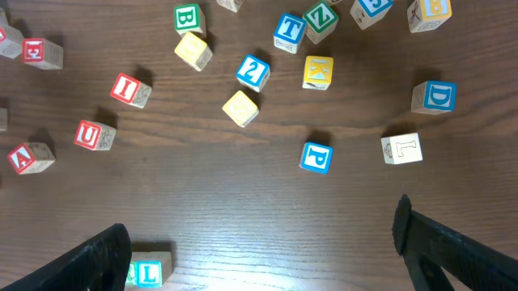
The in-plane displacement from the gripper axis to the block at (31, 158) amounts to 0.283 metres left and 0.079 metres down.
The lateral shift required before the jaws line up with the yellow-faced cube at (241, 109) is 0.018 metres left.
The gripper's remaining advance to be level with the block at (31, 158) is 0.214 metres.
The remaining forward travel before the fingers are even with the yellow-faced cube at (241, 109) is 0.220 metres.
